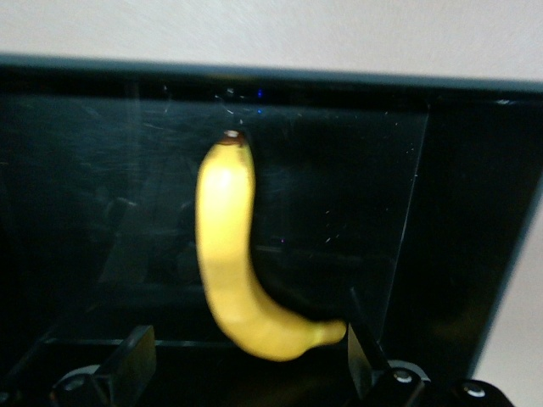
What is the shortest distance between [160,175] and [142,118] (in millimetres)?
41

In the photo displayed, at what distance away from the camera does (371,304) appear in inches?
11.06

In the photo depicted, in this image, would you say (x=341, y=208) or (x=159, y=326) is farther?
(x=159, y=326)

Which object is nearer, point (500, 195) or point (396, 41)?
point (500, 195)

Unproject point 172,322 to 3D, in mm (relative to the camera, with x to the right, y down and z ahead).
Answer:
(-87, 100, 282)

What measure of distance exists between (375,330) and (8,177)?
0.313m

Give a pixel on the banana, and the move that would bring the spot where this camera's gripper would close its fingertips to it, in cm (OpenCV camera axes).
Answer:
(233, 263), offset (-1.7, -2.4, 5.9)

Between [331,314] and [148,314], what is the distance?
0.512ft

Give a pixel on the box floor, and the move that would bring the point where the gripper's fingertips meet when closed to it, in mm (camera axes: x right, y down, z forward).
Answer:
(102, 186), offset (-113, -77, 71)

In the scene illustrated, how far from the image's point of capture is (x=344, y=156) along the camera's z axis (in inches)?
9.09

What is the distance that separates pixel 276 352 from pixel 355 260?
0.315 feet

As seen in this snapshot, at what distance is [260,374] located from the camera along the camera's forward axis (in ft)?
0.894

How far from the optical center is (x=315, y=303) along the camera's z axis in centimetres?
27.9

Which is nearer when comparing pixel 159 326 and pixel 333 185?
pixel 333 185

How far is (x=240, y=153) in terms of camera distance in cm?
20.5

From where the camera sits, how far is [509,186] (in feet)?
0.550

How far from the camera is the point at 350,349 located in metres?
0.144

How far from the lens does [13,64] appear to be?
0.125 m

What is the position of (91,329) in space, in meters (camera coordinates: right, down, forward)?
(-0.158, 0.106, 0.282)
